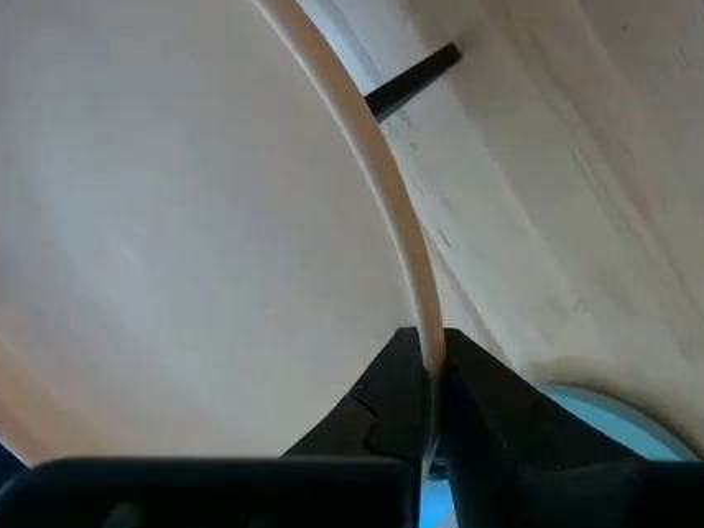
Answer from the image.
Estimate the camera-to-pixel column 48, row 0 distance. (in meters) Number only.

0.109

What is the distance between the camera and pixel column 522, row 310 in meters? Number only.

0.377

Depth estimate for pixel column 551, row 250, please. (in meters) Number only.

0.331

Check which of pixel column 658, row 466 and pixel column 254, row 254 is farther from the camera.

pixel column 254, row 254

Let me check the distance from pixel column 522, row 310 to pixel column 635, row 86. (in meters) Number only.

0.177

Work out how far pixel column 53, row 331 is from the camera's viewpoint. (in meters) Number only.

0.174

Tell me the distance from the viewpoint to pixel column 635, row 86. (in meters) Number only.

0.246

